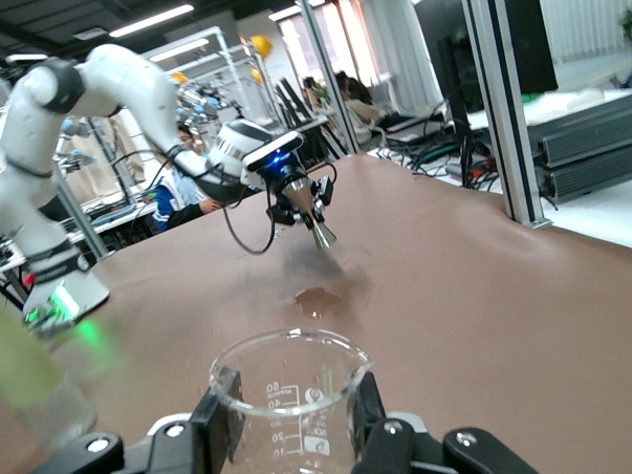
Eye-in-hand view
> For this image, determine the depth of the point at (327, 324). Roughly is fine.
61cm.
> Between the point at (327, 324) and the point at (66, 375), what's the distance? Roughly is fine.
38cm.
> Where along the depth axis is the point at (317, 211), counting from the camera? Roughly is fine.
65cm.
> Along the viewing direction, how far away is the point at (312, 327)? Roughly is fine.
61cm.
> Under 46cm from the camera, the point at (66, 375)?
No.
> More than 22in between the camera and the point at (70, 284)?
Yes.
